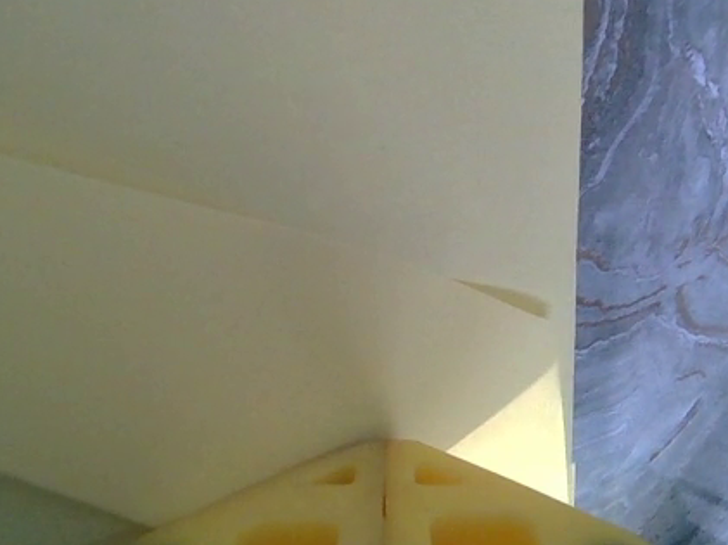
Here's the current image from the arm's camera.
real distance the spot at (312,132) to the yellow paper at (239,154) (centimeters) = 0.8
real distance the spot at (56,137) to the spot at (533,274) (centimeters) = 7.1
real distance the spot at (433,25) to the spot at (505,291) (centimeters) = 4.2
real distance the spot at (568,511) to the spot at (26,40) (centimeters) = 6.6
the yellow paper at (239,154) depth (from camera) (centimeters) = 6.3
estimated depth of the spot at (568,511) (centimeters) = 7.2
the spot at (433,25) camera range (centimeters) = 7.1
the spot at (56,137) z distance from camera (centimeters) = 5.2
